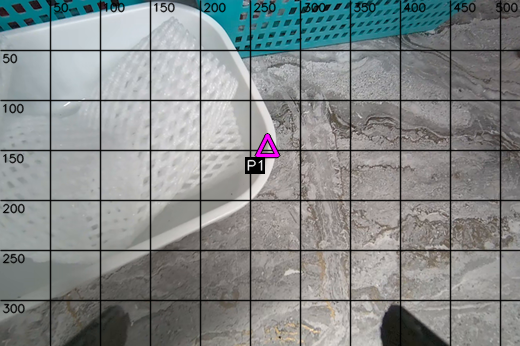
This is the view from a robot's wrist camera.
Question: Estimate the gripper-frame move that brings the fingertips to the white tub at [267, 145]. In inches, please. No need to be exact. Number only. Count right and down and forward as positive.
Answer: (0, -1, 4)

